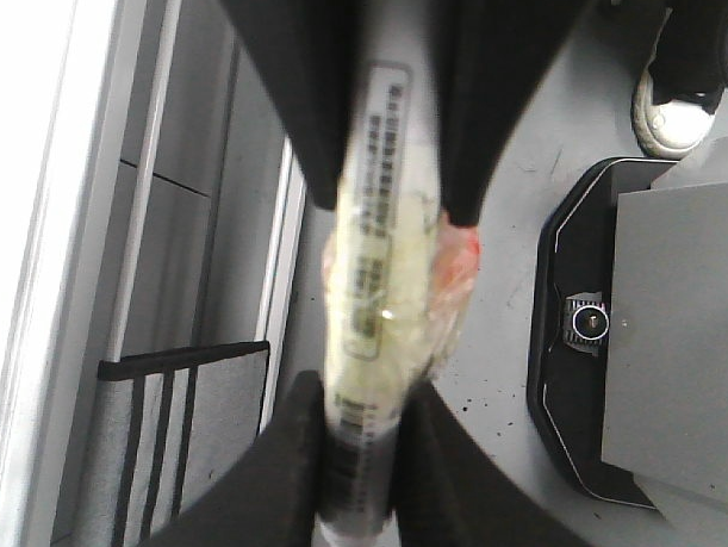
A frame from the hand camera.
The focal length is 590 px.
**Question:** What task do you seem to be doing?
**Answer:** I seem to be picking up or moving a packaged item with my gripper.

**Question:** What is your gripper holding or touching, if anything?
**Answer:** A pale yellow plastic package with printed text

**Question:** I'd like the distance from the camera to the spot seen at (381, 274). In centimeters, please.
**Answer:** About 8 centimeters.

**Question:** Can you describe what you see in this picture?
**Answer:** Dark gripper fingers are around a pale yellow and white plastic package with printed labels and a barcode, above a grey surface with metal rails and some black and grey equipment nearby.

